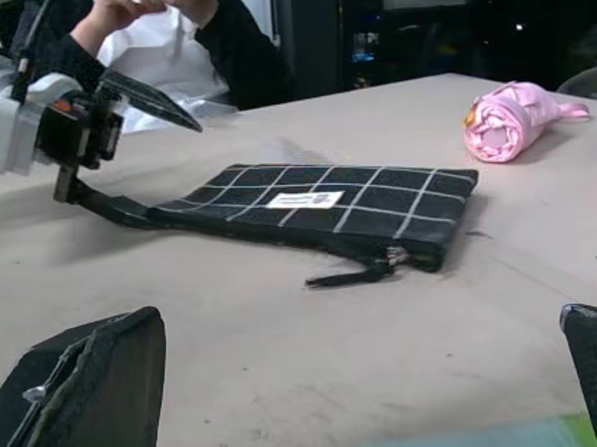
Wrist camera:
The spot at x=437, y=396 is at a depth of 23.2 cm.
From the viewpoint of this photo, the spot at x=503, y=387 is 23.4 cm away.
The picture puts the spot at x=198, y=27 at a depth of 97.0 cm.
In camera coordinates, the spot at x=503, y=411 has a depth of 22.1 cm.
Along the camera's viewing axis, the spot at x=130, y=366 is 8.2 cm out.
